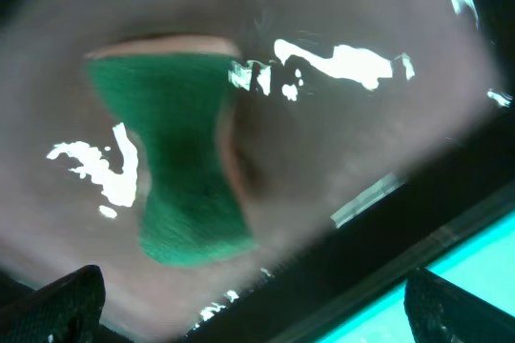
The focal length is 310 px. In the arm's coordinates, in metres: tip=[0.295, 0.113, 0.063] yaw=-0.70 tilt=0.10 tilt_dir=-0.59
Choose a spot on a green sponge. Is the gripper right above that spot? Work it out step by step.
Green sponge: at (187, 171)
Where the gripper would land: (243, 214)
Gap right in the image: about -0.021 m
Gap up in the image: about 0.020 m
Image right, in the arm's axes = (cos(yaw), sin(yaw)) = (cos(-0.70), sin(-0.70)) = (0.765, -0.644)
Image up, in the arm's axes = (-sin(yaw), cos(yaw)) = (0.644, 0.765)
Move = gap right * image right + gap up * image up = -0.021 * (0.765, -0.644) + 0.020 * (0.644, 0.765) = (-0.003, 0.029) m
New position = tip + move = (0.295, 0.113) + (-0.003, 0.029) = (0.292, 0.142) m
Length of the move = sqrt((-0.003)^2 + 0.029^2) = 0.029 m
Lined up (within 0.02 m)? 0.029 >= 0.02, so no
